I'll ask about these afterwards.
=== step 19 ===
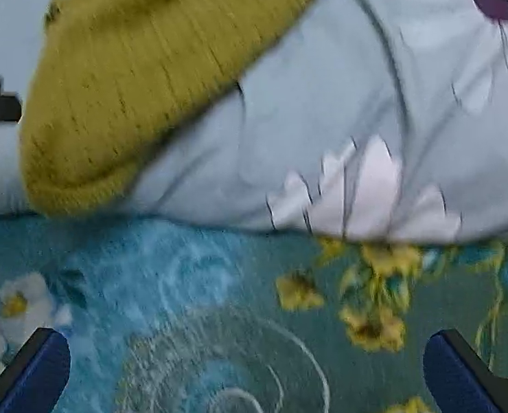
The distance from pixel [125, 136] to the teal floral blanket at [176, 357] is 154 mm.
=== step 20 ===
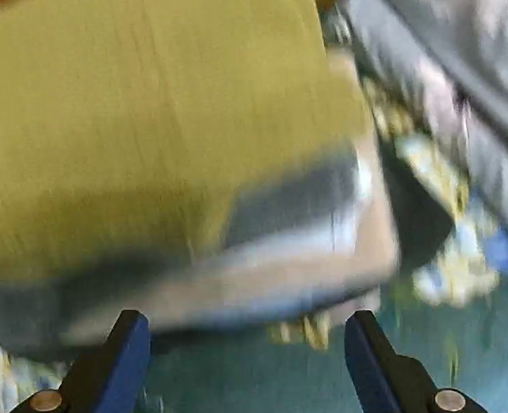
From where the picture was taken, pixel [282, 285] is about 220 mm away.
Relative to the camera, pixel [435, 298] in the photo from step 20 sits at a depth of 382 mm.
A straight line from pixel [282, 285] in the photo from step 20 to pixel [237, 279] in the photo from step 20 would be 25 mm long.
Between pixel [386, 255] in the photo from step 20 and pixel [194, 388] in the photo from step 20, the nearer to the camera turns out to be pixel [386, 255] in the photo from step 20.
